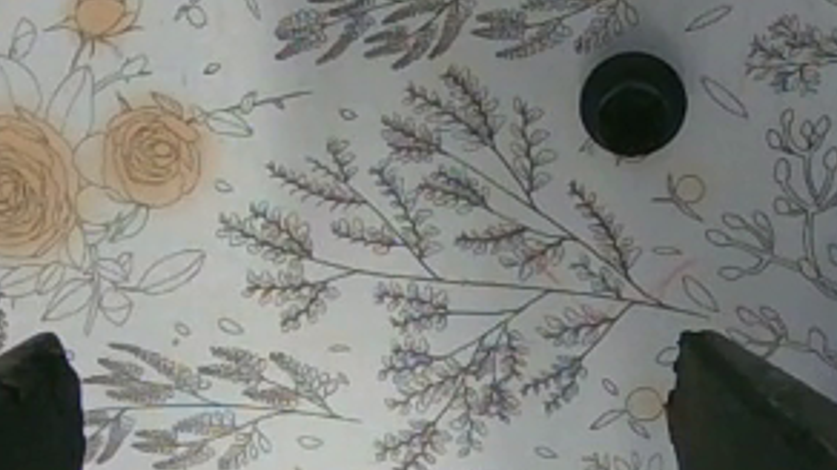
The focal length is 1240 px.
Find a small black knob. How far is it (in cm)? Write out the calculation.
Pixel: (634, 98)
Edges: (580, 104), (686, 104)
Size in the image = 686 - 580 = 106 px
Real size ~ 2.4 cm
Depth = focal length * real size / size in the image = 1240 * 2.4 / 106 = 28.1 cm
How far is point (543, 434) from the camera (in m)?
0.314
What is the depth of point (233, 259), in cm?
32.0
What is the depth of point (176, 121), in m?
0.315
